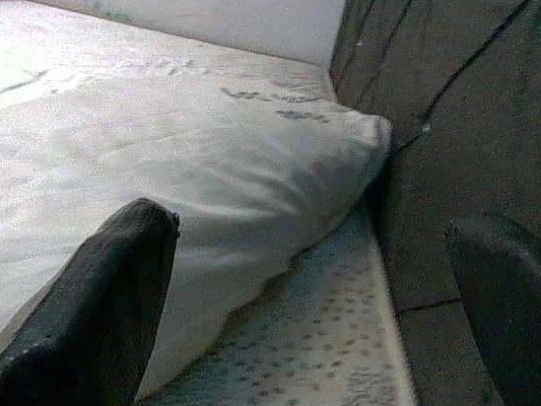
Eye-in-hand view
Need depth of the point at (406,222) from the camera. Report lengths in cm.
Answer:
Roughly 47.1 cm.
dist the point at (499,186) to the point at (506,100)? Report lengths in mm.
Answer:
Roughly 70 mm.
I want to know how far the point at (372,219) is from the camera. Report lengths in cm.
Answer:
Roughly 58.4 cm.
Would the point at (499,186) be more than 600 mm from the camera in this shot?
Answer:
No.
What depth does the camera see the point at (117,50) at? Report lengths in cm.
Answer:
Roughly 111.2 cm.
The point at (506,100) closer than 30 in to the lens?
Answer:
Yes.
